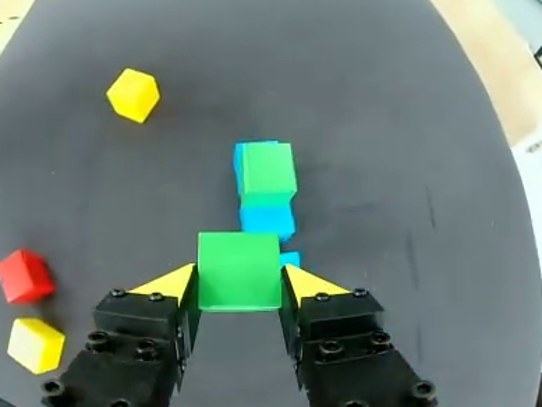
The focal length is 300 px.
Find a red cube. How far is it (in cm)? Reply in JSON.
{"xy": [22, 275], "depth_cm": 14.6}
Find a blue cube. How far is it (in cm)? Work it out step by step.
Position in the image: (258, 219)
Endpoints: (242, 225), (294, 222)
Span in the image = sqrt((294 - 242)**2 + (225 - 222)**2) = 52 px
Actual span ~ 3.3 cm
Depth = focal length * actual span / span in the image = 300 * 3.3 / 52 = 19.0 cm
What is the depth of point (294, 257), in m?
0.17
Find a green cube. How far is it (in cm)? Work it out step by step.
Position in the image: (238, 262)
Endpoints: (198, 272), (279, 272)
Span in the image = 279 - 198 = 81 px
Actual span ~ 2.8 cm
Depth = focal length * actual span / span in the image = 300 * 2.8 / 81 = 10.4 cm
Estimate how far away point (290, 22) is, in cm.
31.8
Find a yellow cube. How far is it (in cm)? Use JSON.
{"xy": [134, 95], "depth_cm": 21.9}
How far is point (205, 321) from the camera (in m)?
0.17
